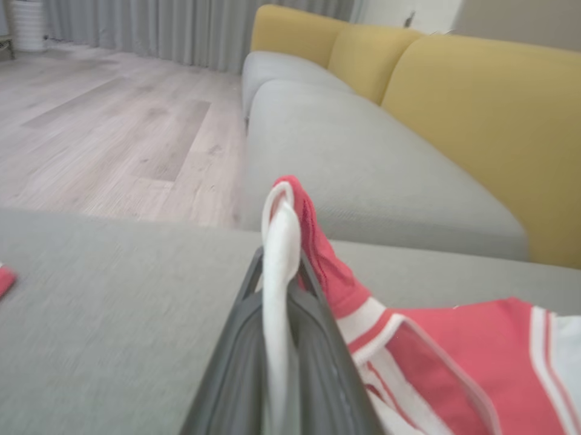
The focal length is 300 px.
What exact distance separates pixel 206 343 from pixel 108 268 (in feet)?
0.37

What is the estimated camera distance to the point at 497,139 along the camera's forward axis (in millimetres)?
782

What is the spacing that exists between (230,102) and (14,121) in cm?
130.6

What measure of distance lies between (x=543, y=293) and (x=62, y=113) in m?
1.87

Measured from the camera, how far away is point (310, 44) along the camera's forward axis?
242.1cm

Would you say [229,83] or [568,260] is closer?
[568,260]

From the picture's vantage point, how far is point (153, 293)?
0.23 meters

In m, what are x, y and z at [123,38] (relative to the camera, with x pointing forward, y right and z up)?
(2.964, -1.708, 1.833)

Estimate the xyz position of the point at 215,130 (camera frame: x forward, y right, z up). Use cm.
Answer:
(164.9, -41.5, 48.6)

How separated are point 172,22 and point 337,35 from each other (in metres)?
1.72

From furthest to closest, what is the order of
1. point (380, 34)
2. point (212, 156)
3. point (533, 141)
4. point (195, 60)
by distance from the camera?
point (195, 60) → point (380, 34) → point (212, 156) → point (533, 141)

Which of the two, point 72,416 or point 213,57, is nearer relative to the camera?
point 72,416

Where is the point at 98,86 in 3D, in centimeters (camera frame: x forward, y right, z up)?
(188.2, -124.9, 85.8)

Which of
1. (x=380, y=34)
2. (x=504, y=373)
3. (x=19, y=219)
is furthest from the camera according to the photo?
(x=380, y=34)

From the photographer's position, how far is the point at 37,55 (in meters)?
2.26

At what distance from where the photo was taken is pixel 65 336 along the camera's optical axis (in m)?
0.18

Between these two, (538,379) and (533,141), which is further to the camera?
(533,141)

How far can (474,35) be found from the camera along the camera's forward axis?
1372 mm

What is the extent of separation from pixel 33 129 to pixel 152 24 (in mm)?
2345

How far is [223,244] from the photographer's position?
30.5 cm

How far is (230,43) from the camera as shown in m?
3.09

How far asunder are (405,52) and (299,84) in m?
0.51

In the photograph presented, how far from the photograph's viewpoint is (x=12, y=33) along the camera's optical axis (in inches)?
77.77
